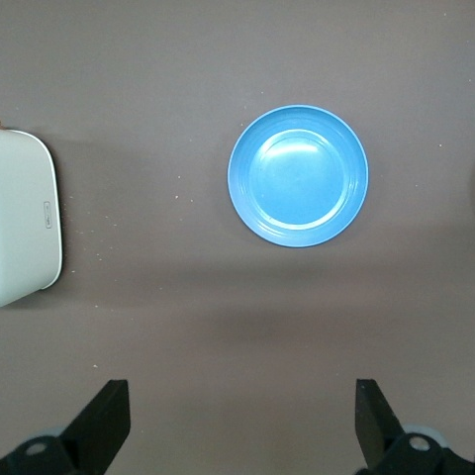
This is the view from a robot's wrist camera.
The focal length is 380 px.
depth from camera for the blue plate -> approximately 55.9 centimetres
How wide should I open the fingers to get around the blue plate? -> approximately 20.0 centimetres
